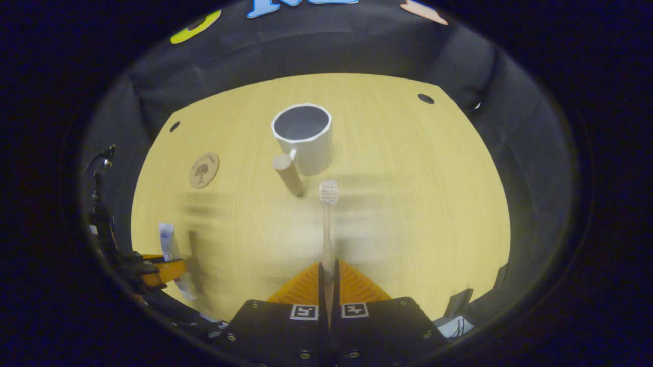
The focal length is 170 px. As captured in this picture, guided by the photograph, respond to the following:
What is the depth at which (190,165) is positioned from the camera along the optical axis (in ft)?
0.841

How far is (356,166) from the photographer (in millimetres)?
241

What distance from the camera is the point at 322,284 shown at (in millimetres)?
104

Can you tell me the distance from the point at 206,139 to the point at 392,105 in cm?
41.6

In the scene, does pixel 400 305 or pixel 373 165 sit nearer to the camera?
pixel 400 305

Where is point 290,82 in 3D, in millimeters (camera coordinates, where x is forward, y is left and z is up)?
(348, 91, 363)

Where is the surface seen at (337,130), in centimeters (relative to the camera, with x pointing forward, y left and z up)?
(26.7, -2.5, 13.5)

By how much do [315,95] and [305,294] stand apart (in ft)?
1.332

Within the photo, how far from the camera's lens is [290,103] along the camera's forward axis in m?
0.305

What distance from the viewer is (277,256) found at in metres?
0.201

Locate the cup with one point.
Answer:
[303, 137]

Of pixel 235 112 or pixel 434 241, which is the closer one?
pixel 434 241

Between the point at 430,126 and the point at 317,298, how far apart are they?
383 millimetres

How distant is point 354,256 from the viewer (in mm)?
198

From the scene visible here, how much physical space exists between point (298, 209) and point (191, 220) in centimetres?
19.2

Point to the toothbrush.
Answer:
(327, 229)

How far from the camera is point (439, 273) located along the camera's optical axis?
0.177 meters

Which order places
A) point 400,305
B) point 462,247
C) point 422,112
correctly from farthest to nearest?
point 422,112, point 462,247, point 400,305

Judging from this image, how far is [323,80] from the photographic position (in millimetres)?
345
